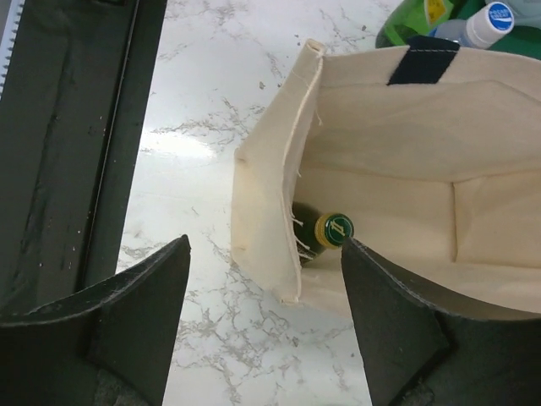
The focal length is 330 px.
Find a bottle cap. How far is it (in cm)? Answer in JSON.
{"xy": [333, 226], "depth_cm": 24.6}
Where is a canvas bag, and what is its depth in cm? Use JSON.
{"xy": [425, 152], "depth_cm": 36.1}
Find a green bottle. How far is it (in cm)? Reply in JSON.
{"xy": [414, 17], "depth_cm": 40.8}
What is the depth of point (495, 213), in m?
0.40
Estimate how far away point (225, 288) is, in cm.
40.8
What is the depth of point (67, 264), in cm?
36.9
